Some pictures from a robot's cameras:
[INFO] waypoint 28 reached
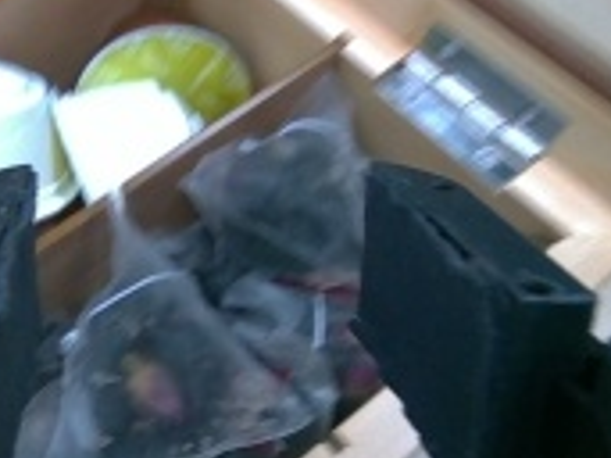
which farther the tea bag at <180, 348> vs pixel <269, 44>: Pixel <269, 44>
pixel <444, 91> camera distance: 19.4 centimeters
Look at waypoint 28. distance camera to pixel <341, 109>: 19.0 centimeters
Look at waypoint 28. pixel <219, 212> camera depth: 16.9 centimeters
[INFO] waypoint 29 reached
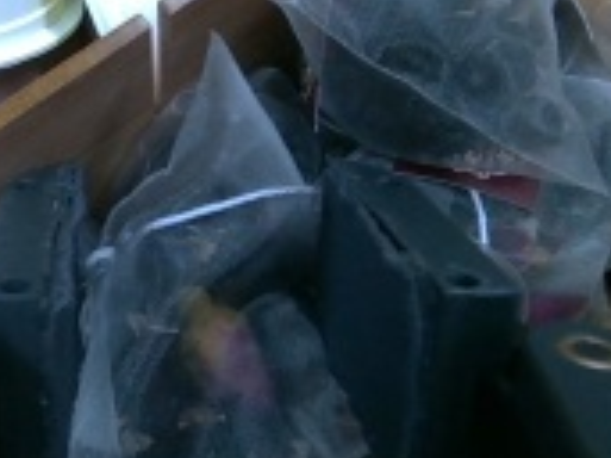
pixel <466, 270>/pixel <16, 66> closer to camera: Pixel <466, 270>
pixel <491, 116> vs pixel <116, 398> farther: Pixel <491, 116>
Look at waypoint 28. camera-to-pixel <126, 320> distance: 16.2 centimeters
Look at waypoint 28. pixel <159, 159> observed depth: 17.5 centimeters
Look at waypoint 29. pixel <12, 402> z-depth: 6.8 centimeters
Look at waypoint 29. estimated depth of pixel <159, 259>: 8.3 centimeters
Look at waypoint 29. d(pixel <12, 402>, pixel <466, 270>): 4.3 centimeters
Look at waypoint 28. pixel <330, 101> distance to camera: 19.0 centimeters
